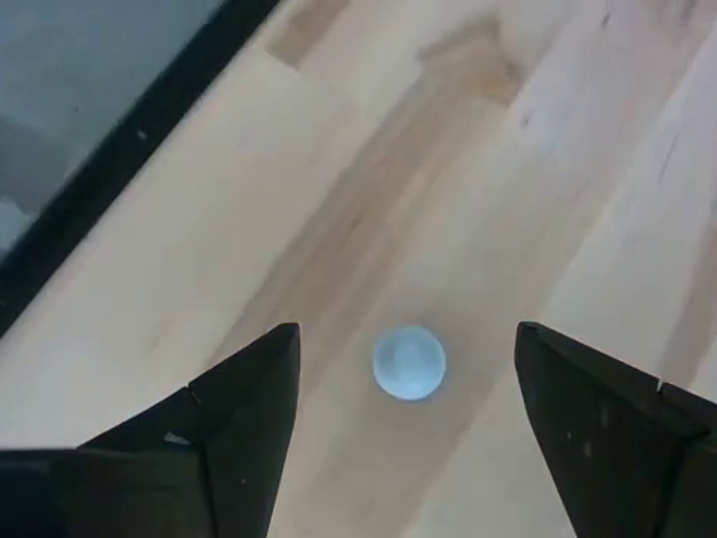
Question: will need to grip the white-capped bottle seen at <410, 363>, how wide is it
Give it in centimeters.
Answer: 1.8cm

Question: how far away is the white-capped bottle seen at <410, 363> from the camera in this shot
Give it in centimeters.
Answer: 11.1cm

